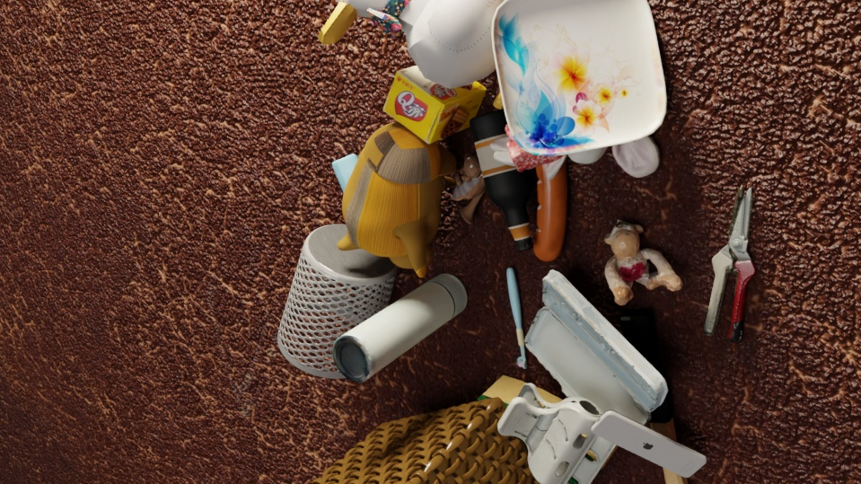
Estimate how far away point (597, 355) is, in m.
1.04
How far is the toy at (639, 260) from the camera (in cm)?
100.9
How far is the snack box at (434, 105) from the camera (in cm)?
107.2
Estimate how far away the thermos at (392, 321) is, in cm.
113.7
